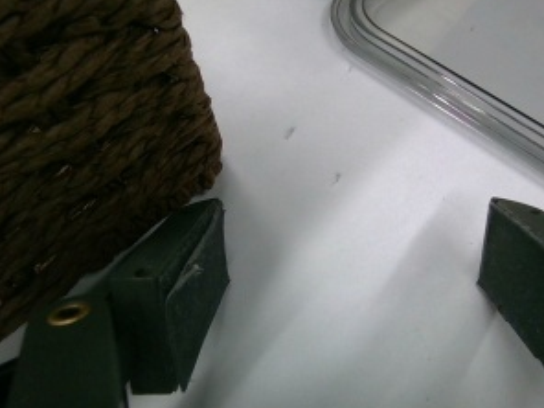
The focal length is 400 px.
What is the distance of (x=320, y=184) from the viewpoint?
11.6cm

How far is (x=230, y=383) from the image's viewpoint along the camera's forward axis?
9.2 cm

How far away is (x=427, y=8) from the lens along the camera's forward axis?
15.2 centimetres

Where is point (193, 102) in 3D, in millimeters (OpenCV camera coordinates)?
(-17, -23, 91)

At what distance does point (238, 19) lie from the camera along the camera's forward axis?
0.510 feet

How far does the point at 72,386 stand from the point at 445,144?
0.366ft

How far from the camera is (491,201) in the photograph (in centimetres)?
8.2

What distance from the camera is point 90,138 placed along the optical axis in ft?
0.263

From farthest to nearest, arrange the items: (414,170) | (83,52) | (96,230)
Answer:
(414,170), (96,230), (83,52)

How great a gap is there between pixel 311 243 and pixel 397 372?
0.038 metres

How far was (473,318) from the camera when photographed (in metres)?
0.093

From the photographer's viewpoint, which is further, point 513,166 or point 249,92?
point 249,92

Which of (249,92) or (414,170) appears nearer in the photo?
(414,170)

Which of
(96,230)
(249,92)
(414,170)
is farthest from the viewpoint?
(249,92)

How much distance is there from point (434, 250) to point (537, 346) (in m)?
0.037

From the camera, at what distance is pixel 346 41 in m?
0.144

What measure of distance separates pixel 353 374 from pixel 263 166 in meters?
0.063

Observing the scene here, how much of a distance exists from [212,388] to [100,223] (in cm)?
4.5

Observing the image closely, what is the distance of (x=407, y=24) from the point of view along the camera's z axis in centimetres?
14.8

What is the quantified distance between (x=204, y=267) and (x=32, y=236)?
3.6 cm

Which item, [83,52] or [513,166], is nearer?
[83,52]

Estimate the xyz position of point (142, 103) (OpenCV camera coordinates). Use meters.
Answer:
(-0.026, -0.020, 0.084)

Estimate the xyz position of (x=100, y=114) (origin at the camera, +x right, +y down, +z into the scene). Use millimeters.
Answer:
(-32, -17, 78)
